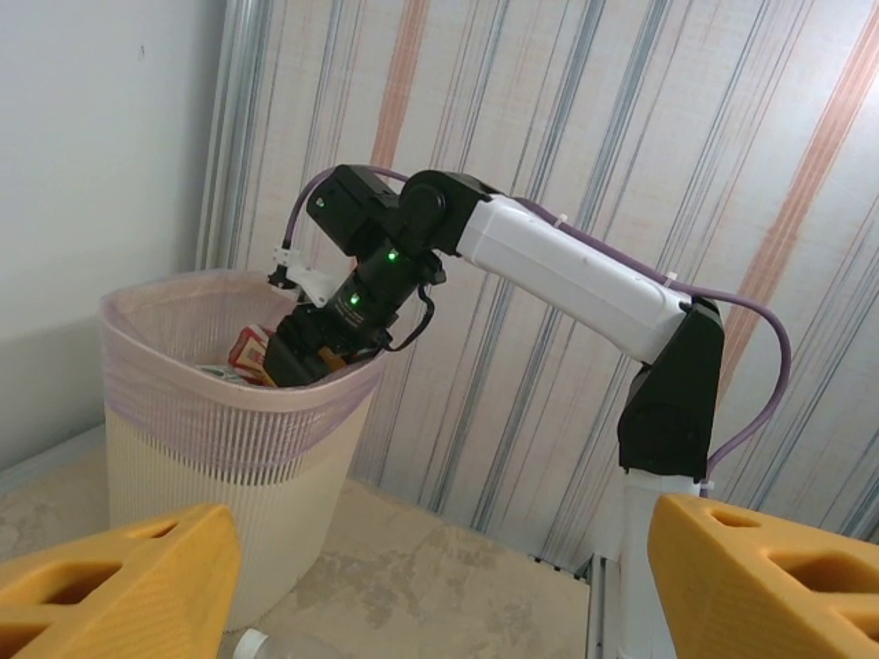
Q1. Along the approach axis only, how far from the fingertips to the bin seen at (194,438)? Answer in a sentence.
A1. In the gripper's forward direction, the gap from the tips to the bin measures 29.1 centimetres.

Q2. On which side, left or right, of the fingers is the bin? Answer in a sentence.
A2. To center on the bin, the arm must translate left.

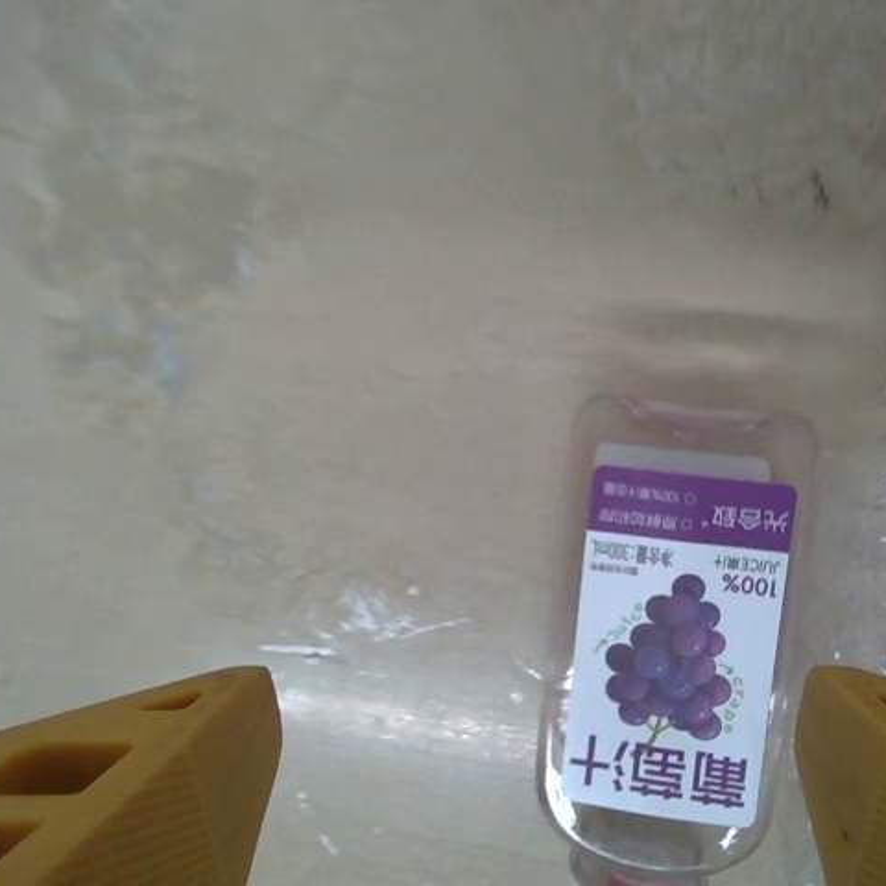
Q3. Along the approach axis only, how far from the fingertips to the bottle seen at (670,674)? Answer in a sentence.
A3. In the gripper's forward direction, the gap from the tips to the bottle seen at (670,674) measures 7.5 centimetres.

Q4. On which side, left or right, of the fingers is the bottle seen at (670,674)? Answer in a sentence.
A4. To center on the bottle seen at (670,674), the arm must translate right.

